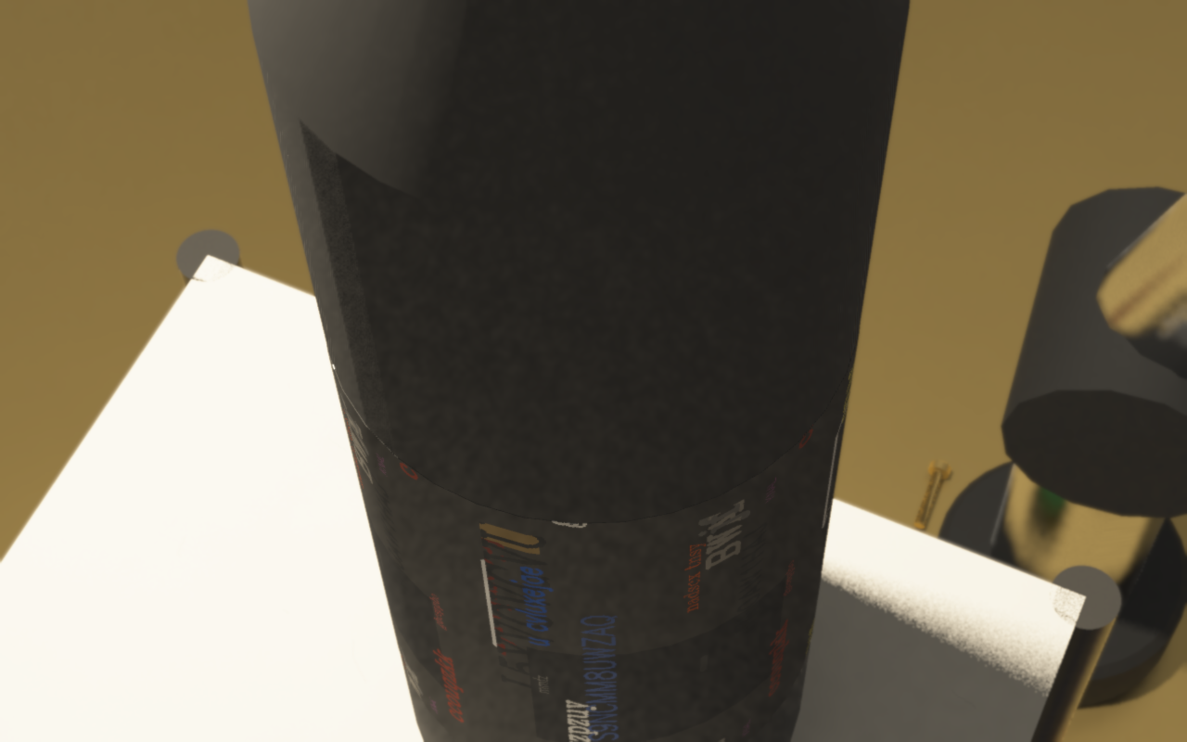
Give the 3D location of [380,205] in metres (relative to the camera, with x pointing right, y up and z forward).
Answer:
(-0.027, 0.021, 0.270)

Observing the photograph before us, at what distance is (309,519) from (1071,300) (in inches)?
13.35

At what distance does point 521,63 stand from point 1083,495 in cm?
55.8

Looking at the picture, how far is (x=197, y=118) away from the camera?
1082 millimetres

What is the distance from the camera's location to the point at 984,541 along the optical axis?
909 mm

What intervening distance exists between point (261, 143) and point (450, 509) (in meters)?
0.763

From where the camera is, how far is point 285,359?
20.72 inches

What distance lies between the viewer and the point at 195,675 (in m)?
0.483

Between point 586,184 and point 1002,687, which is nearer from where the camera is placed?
point 586,184

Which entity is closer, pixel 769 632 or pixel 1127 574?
pixel 769 632

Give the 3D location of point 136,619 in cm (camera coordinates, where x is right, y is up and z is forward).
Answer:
(-10.4, -5.7, 49.0)

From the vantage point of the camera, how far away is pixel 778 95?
25.9cm

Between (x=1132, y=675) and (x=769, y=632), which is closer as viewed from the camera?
(x=769, y=632)

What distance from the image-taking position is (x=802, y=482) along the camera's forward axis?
1.144 feet

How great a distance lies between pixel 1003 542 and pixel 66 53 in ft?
1.800

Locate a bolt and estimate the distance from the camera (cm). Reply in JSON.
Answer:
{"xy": [938, 475], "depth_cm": 95.7}

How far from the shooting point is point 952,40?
3.602ft

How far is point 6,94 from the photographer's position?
1.092m
